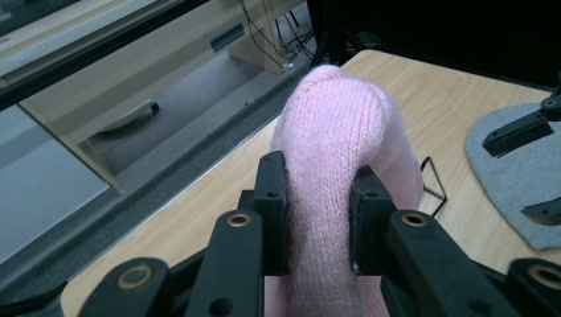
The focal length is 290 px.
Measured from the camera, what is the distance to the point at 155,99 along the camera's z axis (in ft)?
6.362

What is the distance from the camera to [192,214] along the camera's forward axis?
492mm

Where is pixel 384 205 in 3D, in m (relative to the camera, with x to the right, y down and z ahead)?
(0.028, 0.013, 0.078)

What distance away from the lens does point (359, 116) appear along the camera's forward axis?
0.094 m

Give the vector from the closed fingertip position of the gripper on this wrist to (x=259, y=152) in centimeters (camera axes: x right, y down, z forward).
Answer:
(-5.0, -1.9, 44.1)

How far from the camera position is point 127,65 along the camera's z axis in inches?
48.33

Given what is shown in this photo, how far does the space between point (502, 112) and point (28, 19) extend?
1.586 metres

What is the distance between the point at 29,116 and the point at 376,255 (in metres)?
1.375

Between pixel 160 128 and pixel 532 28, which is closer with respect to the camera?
pixel 532 28

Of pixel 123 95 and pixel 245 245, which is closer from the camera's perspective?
pixel 245 245

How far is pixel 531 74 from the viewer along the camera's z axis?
1.154 meters

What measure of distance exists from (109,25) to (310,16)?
3.017 feet

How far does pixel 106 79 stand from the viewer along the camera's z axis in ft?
3.930

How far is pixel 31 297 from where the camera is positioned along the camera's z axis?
105.2cm

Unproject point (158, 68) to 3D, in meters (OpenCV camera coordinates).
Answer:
(-0.567, -0.419, 1.319)

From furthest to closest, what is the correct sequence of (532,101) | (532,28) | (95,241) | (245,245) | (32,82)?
(95,241), (532,28), (32,82), (532,101), (245,245)

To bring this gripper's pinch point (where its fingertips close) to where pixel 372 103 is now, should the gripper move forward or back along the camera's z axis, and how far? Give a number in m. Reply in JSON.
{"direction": "back", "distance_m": 0.018}

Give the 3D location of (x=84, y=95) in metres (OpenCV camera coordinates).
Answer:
(-0.808, -0.259, 1.168)

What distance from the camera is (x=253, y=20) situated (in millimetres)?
1538

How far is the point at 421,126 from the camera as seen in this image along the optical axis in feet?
1.672

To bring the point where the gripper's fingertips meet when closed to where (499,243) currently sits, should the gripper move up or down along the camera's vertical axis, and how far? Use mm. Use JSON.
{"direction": "down", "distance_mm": 99}

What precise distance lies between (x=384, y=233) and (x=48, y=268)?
63.16 inches

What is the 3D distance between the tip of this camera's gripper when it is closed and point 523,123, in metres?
0.187

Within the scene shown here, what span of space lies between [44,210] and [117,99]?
57.0 centimetres

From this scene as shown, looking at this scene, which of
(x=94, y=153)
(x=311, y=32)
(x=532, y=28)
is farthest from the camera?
(x=311, y=32)

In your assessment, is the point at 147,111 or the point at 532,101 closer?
the point at 532,101

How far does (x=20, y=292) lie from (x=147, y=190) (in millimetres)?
617
